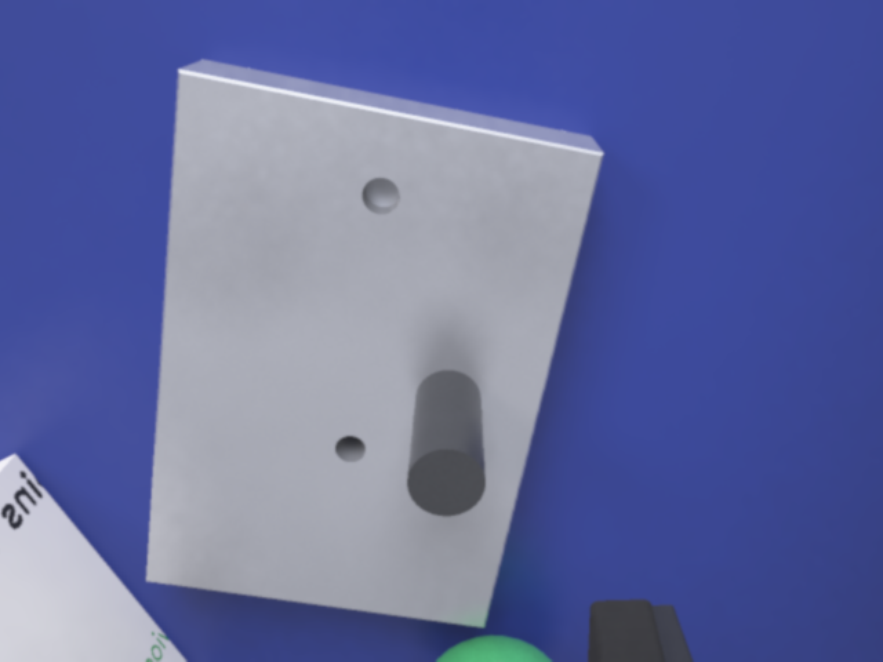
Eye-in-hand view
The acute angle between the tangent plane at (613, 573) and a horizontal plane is 0 deg.
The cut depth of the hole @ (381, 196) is 6 millimeters.
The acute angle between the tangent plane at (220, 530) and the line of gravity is 90 deg.
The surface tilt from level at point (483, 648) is 77 deg.
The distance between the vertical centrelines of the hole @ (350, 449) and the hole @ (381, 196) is 59 millimeters.
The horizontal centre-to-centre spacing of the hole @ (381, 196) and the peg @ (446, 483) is 48 millimeters.
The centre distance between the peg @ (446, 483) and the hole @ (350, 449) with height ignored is 25 millimeters.
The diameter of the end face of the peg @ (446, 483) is 15 millimeters.
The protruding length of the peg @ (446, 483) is 33 millimeters.
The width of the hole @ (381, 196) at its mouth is 8 millimeters.
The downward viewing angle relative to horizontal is 67 deg.
